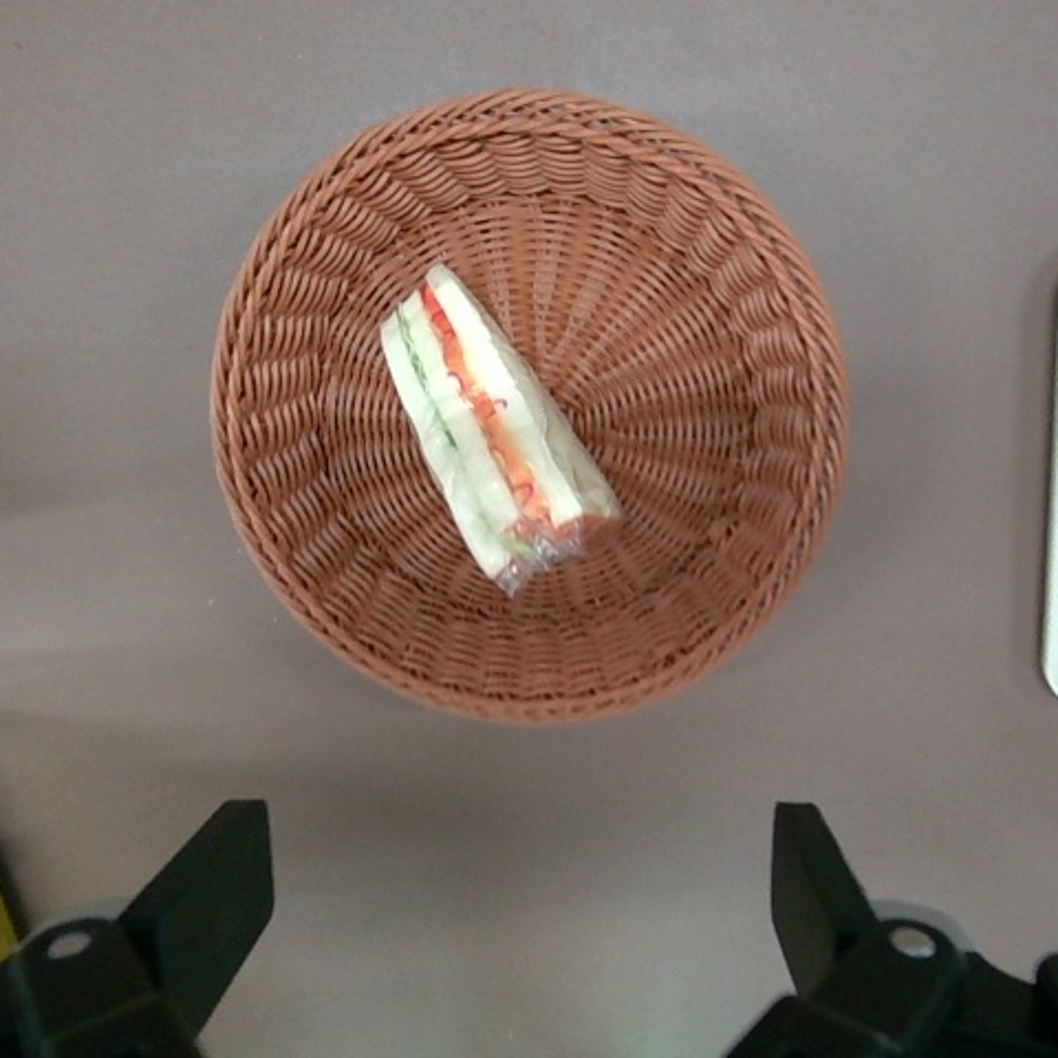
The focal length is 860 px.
### Someone wants to drag the round reddish-brown basket at (739, 530) to the sandwich at (492, 430). Do they drag it right or left in the picture?
left

### I'm curious, is the round reddish-brown basket at (739, 530) wider than 10 centimeters? Answer yes or no.
yes

